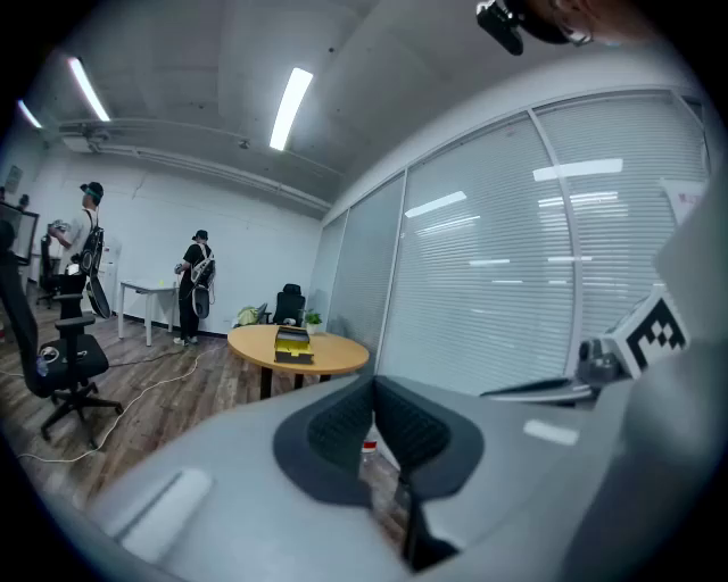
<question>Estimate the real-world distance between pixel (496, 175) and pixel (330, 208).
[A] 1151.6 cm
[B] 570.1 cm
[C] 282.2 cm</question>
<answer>[C] 282.2 cm</answer>
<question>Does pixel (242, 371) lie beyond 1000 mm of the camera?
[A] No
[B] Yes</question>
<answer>[B] Yes</answer>
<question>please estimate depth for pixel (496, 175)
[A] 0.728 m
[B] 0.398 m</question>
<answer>[A] 0.728 m</answer>
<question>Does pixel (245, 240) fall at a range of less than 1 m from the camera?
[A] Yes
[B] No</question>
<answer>[B] No</answer>
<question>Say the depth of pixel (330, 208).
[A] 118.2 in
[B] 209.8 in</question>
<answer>[A] 118.2 in</answer>
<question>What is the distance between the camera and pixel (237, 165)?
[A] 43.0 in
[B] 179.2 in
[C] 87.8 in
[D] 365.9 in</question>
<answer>[C] 87.8 in</answer>
